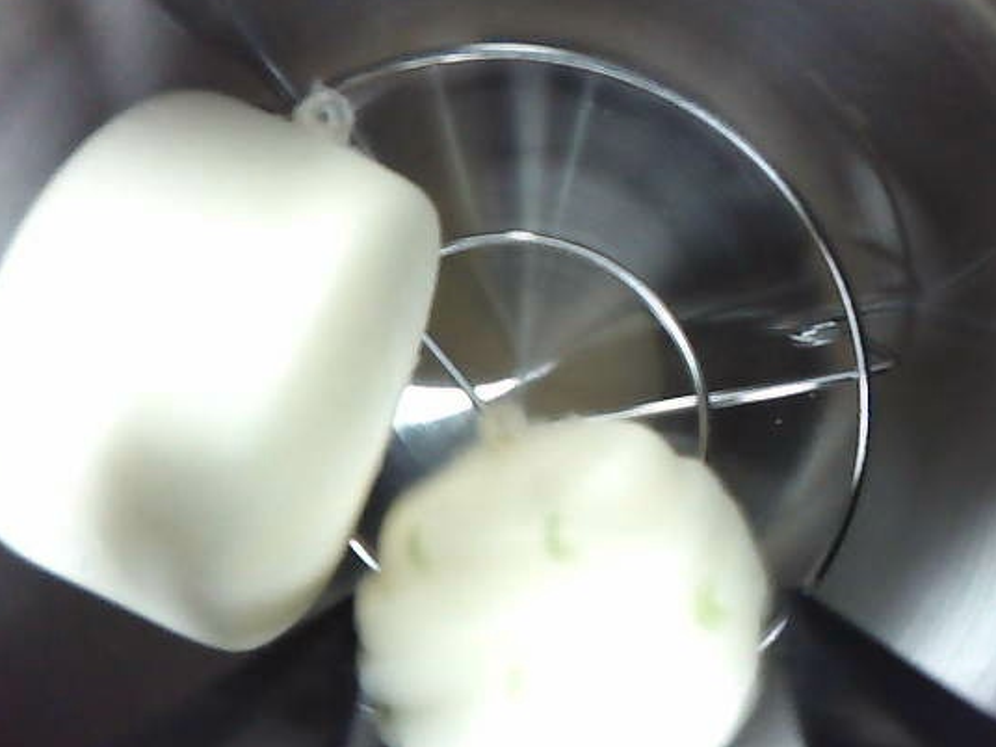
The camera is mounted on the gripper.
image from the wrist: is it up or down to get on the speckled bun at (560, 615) In the wrist camera image, pointing straight at the speckled bun at (560, 615) requires the gripper to move up.
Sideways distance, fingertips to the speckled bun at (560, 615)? The side offset from the fingertips to the speckled bun at (560, 615) works out to 3 mm left.
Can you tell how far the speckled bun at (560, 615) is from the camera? Seen from the camera, the speckled bun at (560, 615) lies at a depth of 105 mm.
